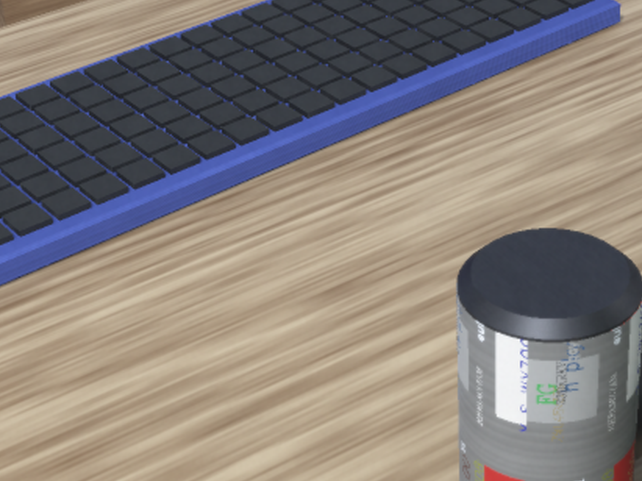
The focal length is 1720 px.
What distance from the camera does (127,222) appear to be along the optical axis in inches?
29.73

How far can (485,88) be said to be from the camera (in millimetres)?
851

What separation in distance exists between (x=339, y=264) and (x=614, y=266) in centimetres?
25.7

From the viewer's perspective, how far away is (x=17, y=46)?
91.8 centimetres

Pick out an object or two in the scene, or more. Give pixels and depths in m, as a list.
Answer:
- keyboard [199, 116]: 0.815 m

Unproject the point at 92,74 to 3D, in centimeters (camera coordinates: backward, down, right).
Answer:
(-85.0, -8.2, -11.3)

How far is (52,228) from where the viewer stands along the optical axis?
740 mm

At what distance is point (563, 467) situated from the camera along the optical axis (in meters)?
0.489

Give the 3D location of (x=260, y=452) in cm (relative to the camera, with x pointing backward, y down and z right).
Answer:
(-63.2, 7.8, -2.2)

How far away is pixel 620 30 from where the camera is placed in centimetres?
89.5

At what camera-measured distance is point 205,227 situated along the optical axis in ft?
2.493

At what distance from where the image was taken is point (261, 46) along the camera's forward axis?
865mm
